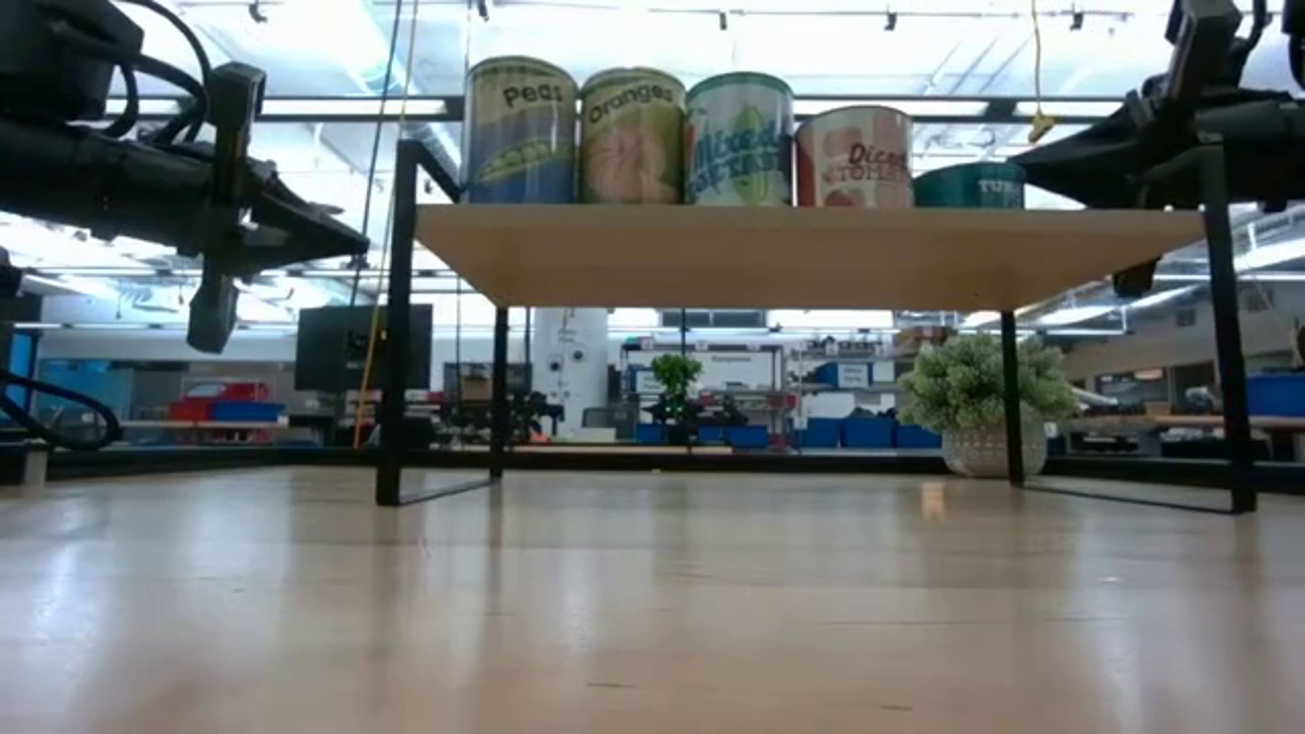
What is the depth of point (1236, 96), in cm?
39.3
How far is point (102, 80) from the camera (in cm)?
39.6
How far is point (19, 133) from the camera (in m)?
0.36
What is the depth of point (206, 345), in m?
0.43
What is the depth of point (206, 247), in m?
0.43
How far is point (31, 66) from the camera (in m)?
0.37
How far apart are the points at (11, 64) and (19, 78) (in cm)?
0.8
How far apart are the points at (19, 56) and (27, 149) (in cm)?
5.1
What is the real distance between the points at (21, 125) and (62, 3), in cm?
7.3
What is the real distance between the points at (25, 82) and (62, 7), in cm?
4.7
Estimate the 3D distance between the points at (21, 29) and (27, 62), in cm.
1.8
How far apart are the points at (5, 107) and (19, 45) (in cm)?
4.5
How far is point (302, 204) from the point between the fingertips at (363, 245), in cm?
4.5
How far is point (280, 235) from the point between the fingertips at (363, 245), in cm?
5.2
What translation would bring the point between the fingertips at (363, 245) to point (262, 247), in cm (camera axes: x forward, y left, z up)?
-4.5, 4.5, -0.9
